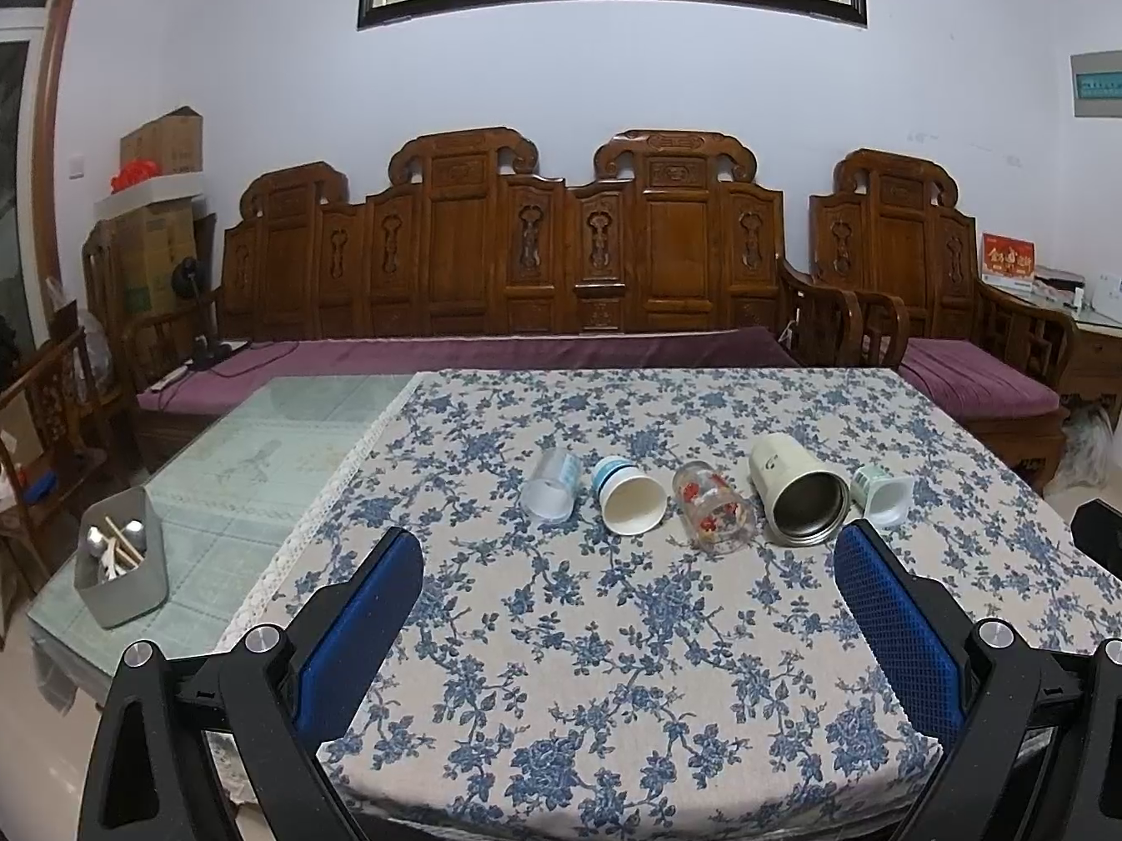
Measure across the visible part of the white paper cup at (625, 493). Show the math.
Physical span ≈ 6.6 cm
Edges: (599, 503), (658, 482)
Span in pixels = √((658 - 599)² + (503 - 482)²) = 63 px
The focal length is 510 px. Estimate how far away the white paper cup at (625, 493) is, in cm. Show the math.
Depth = focal length × physical span / span in pixels = 510 × 6.6 / 63 = 53.4 cm
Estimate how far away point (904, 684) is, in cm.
7.3
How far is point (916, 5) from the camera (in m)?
1.32
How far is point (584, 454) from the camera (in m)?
0.70
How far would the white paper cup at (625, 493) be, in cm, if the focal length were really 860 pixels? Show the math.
Depth = focal length × physical span / span in pixels = 860 × 6.6 / 63 = 90.1 cm
